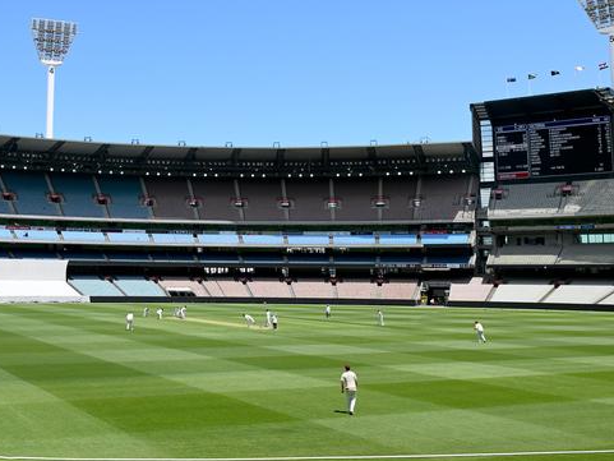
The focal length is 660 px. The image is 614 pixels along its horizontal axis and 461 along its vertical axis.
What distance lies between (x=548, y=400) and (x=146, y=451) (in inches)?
504

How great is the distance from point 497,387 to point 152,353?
1581 centimetres

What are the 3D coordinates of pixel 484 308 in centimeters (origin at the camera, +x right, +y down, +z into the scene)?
(1998, 882, 7585)

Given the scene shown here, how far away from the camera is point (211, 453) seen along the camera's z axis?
583 inches

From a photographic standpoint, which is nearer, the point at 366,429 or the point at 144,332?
the point at 366,429

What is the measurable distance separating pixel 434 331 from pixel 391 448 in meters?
29.5

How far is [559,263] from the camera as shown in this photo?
3121 inches

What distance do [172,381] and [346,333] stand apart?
19.8m

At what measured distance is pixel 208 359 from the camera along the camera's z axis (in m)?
29.0

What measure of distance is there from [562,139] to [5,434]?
7642cm

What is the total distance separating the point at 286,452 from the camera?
15096 millimetres

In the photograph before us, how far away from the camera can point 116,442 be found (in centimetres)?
1550

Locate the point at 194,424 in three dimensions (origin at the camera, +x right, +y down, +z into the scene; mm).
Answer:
(-2972, 5130, 17326)

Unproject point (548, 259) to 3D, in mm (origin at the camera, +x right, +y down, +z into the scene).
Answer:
(28813, 3543, 80863)

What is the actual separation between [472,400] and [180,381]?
999cm

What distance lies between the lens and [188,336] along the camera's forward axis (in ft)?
126

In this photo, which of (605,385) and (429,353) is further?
(429,353)

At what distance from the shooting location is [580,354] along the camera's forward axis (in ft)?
106

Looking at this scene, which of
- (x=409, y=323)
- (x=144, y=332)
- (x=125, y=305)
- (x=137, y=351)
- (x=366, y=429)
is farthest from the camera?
(x=125, y=305)

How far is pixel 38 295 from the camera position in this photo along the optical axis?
7644 cm

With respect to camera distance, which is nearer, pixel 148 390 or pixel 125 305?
pixel 148 390

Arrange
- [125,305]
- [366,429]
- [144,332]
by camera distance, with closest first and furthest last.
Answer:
[366,429]
[144,332]
[125,305]

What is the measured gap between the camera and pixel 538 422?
18220mm
